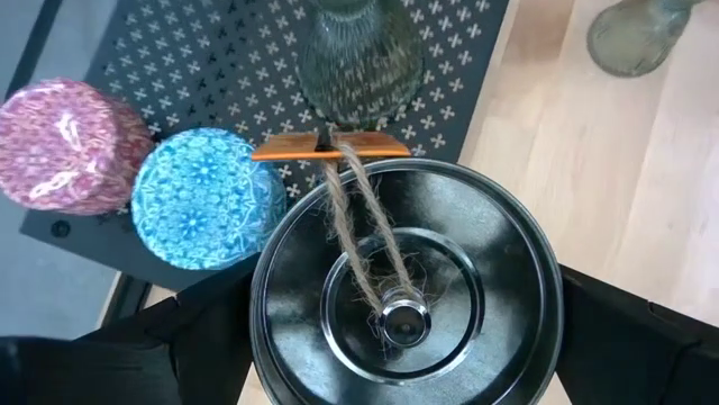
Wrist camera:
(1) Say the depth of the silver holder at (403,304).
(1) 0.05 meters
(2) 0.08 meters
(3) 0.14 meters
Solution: 2
